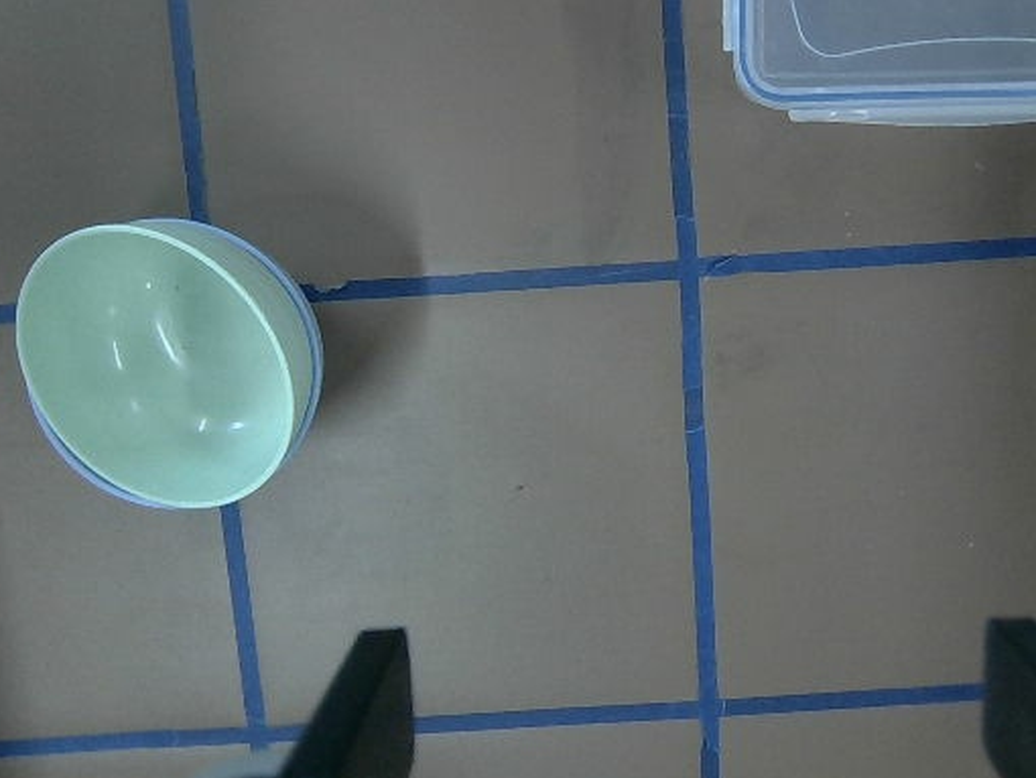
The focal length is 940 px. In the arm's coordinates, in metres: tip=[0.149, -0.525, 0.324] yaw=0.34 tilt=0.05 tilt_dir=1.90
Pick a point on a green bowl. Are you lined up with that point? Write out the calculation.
Green bowl: at (167, 346)
Going straight down, the gripper lands at: (647, 379)
Offset right in the image ≈ -0.241 m
Offset up in the image ≈ 0.024 m
Image right, in the arm's axes = (cos(yaw), sin(yaw)) = (cos(0.34), sin(0.34)) = (0.943, 0.333)
Image up, in the arm's axes = (-sin(yaw), cos(yaw)) = (-0.333, 0.943)
Move = offset right × image right + offset up × image up = -0.241 × (0.943, 0.333) + 0.024 × (-0.333, 0.943) = (-0.235, -0.058) m
Target = tip + move = (0.149, -0.525) + (-0.235, -0.058) = (-0.086, -0.583) m
Distance to move = √((-0.235)² + (-0.058)²) = 0.242 m
Lined up (within 0.02 m)? 0.242 ≥ 0.02, so no
